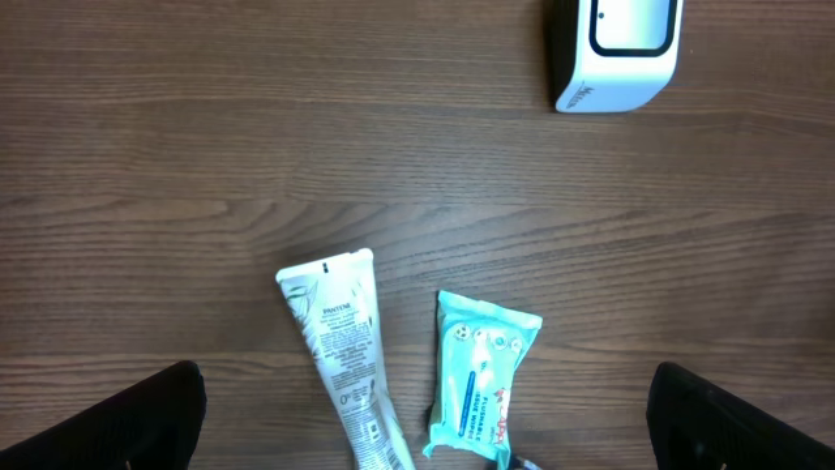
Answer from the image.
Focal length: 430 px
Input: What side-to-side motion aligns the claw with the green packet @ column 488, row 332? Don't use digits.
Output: Two inches to the right
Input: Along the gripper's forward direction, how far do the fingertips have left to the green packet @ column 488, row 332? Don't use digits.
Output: Eight inches
